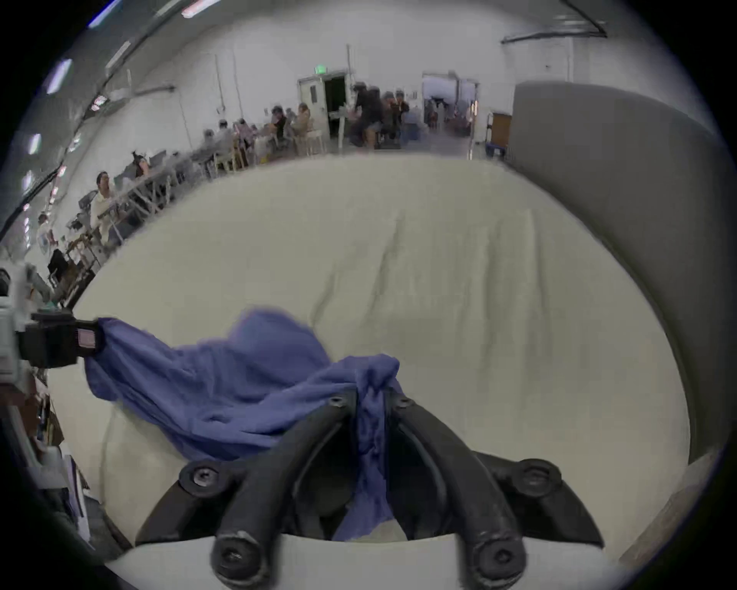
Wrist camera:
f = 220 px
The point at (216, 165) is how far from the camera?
353 cm

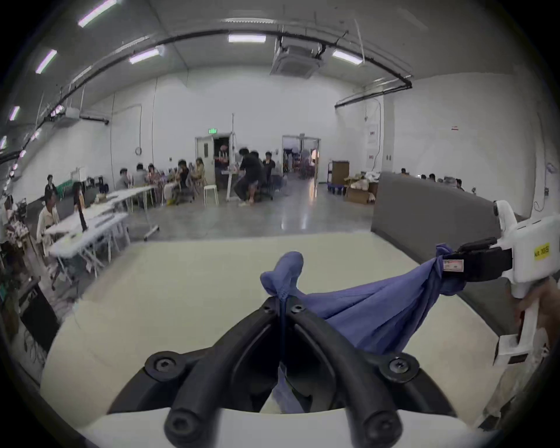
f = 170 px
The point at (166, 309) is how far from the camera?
51 cm

